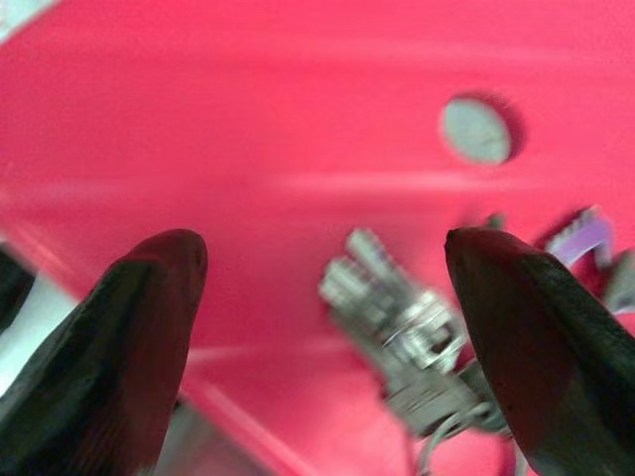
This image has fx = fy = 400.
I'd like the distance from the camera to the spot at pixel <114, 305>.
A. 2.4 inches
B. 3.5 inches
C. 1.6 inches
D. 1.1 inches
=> A
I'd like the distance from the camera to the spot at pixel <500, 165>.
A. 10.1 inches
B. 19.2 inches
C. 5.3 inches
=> C
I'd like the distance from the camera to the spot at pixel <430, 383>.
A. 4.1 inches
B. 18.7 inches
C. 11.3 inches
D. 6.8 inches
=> A
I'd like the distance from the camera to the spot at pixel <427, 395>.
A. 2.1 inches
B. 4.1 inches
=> B
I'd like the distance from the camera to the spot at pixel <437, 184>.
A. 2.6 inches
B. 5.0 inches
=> B
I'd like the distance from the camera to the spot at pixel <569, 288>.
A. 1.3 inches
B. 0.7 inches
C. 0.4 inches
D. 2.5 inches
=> D
